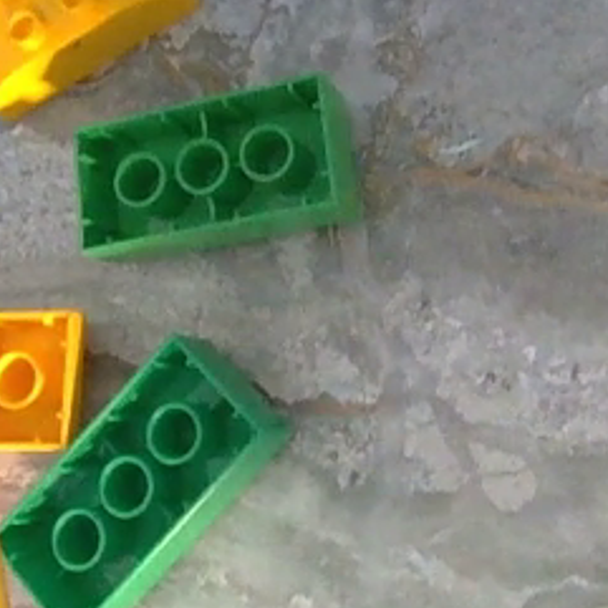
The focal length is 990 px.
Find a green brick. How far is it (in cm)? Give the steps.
Pixel: (185, 437)
Edge pixels: (82, 438), (192, 541)
Apparent size = sqrt((192 - 82)^2 + (541 - 438)^2) = 151 px
Physical size: about 3.4 cm
Depth = focal length * physical size / apparent size = 990 * 3.4 / 151 = 22.3 cm
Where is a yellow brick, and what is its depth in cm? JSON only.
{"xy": [61, 8], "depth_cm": 24.7}
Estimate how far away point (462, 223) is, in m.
0.231
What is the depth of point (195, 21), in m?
0.262
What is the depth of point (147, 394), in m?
0.224
